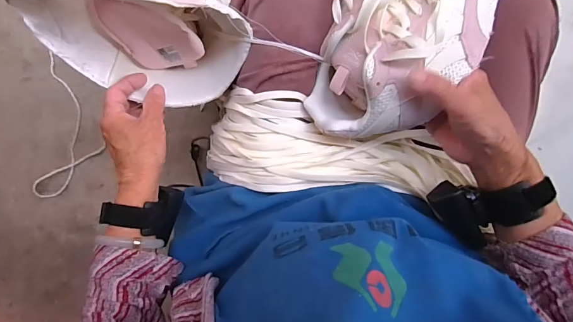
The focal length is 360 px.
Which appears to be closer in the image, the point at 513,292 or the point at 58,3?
the point at 513,292

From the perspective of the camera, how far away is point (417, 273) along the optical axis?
0.911 ft

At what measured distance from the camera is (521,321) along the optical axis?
25.8 cm

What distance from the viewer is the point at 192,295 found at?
1.103 feet

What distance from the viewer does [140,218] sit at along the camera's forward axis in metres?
0.36

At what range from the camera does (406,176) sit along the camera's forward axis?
0.40m

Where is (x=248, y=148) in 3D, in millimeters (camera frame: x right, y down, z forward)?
(-43, -14, 398)

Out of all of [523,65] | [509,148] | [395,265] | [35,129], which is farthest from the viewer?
[35,129]

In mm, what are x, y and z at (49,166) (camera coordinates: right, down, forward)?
(-536, 14, 807)

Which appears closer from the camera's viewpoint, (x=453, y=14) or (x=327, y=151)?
(x=453, y=14)

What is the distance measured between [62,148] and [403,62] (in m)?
0.78

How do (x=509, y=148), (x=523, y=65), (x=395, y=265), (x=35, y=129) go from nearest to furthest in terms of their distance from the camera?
(x=395, y=265) < (x=509, y=148) < (x=523, y=65) < (x=35, y=129)

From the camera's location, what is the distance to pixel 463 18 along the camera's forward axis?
33.2cm

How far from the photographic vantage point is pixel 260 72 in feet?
1.25

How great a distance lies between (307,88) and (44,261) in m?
0.82

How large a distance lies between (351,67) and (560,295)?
0.899 feet

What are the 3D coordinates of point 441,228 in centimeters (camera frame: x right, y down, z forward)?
(15.9, 7.0, 36.6)

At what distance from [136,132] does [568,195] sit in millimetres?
995

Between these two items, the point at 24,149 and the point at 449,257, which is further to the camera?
the point at 24,149

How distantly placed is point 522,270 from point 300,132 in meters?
0.25

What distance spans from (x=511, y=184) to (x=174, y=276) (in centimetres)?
34.6

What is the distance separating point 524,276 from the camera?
0.33 metres

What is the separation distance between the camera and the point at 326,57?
0.38m
